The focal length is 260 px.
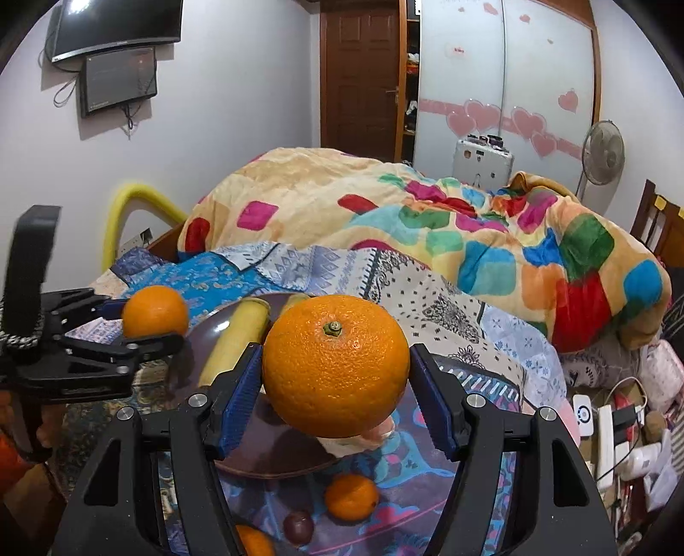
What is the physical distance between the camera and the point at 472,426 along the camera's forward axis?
6.1 centimetres

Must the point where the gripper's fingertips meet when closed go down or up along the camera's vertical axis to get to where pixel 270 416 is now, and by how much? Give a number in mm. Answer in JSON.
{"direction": "down", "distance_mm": 67}

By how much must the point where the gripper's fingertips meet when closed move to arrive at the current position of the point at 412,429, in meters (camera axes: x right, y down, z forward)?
(0.061, 0.078, 0.050)

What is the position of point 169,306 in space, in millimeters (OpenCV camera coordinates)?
(-129, 17, 177)

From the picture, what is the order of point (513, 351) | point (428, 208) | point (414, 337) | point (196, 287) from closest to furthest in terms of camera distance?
point (414, 337), point (196, 287), point (513, 351), point (428, 208)

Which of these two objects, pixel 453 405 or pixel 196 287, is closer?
pixel 453 405

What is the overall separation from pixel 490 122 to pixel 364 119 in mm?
1254

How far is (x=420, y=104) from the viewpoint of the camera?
4.914 ft

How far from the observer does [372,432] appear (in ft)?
0.483

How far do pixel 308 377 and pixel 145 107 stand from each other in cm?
147.4

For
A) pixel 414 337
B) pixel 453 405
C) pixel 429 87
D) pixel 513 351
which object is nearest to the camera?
pixel 453 405

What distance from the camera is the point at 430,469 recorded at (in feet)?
0.491

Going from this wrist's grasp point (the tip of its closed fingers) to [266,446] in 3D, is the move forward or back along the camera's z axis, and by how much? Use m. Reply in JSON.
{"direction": "forward", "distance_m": 0.031}

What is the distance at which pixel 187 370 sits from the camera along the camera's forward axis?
0.673 feet

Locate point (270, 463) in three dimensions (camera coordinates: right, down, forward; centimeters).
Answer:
(-4.2, 12.0, 14.3)

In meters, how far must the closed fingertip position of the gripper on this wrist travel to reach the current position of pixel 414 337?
0.146

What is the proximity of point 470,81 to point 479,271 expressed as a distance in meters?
1.716

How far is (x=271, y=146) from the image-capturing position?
1.930 meters

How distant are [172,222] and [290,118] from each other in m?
1.475

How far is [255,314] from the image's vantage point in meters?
0.238

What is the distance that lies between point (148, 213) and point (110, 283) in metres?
0.829

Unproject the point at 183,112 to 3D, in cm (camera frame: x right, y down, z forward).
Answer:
(-83.3, -94.1, 105.3)

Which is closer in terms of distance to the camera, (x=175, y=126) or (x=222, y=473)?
(x=222, y=473)

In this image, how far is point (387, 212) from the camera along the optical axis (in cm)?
52.4

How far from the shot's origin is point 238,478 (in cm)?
14.3

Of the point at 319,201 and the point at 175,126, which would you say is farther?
the point at 175,126

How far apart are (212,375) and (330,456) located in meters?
0.105
